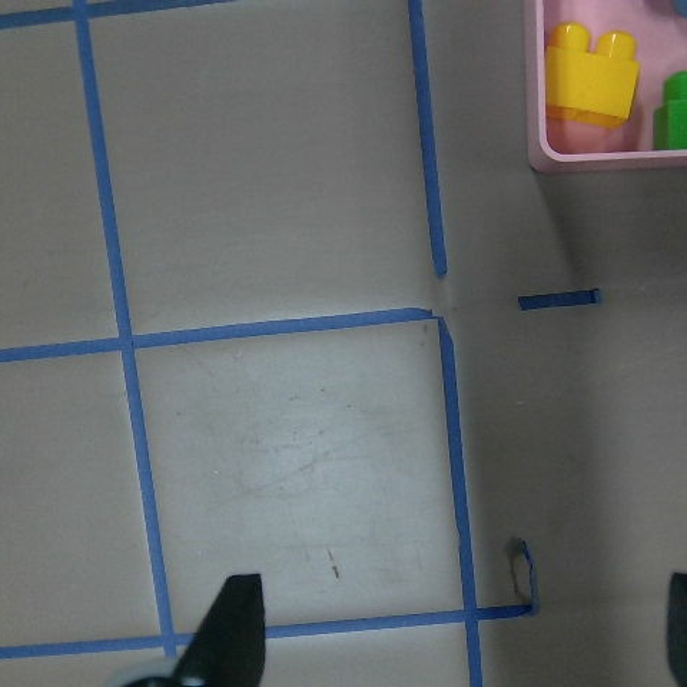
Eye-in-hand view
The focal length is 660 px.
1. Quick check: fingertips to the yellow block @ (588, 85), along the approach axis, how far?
About 31.2 centimeters.
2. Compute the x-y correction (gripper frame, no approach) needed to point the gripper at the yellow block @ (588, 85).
Right by 10.0 centimeters and up by 19.9 centimeters.
